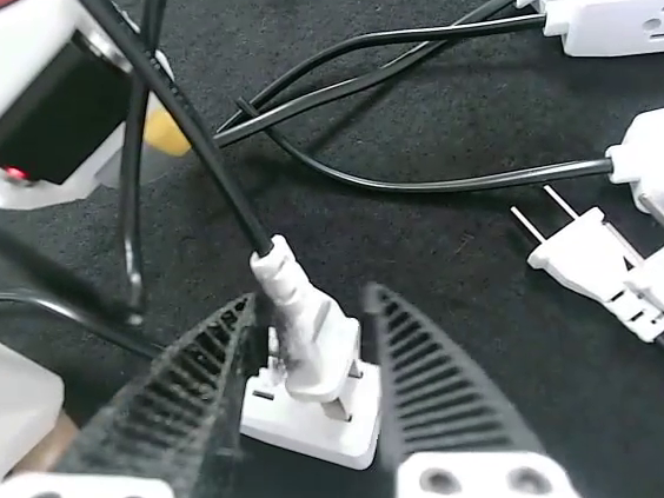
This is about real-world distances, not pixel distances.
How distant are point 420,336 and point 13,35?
0.320 ft

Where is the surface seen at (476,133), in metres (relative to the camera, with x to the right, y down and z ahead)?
(0.052, -0.041, 0.194)

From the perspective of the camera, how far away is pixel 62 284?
20.2cm

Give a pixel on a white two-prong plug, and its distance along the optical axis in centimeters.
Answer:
[310,345], 11.8 centimeters

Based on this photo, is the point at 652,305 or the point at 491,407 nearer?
the point at 491,407

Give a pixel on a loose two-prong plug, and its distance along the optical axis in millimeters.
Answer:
[585,259], 158 millimeters

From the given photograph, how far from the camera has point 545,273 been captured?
0.553 ft

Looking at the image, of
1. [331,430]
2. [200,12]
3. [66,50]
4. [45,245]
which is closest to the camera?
[66,50]

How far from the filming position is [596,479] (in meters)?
0.145

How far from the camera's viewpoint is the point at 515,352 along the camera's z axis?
16.1 cm

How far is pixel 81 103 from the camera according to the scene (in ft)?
0.366

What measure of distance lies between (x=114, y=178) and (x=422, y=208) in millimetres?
100

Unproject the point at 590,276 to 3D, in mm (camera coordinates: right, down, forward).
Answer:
(74, 8, 158)

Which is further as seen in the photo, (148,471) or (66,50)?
(66,50)

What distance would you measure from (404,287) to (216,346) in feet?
0.268

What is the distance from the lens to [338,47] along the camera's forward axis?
0.701 ft

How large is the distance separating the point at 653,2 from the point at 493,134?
0.063 metres

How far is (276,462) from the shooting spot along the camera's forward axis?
0.162m

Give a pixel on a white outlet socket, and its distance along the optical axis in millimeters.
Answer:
[307, 426], 148 millimeters

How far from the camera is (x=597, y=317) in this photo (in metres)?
0.161
